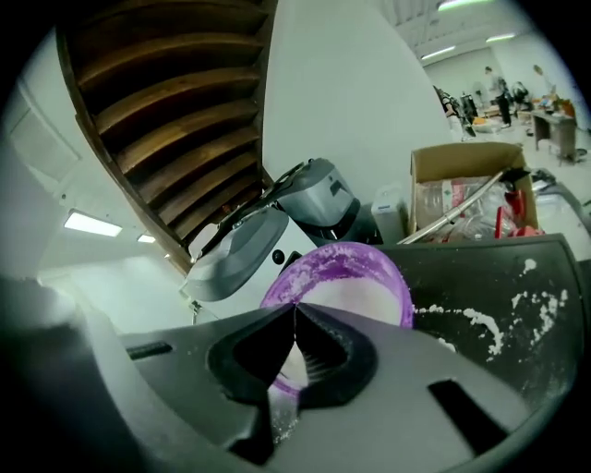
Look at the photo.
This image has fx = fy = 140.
the tub at (356, 281) range from camera - 19.2 cm.
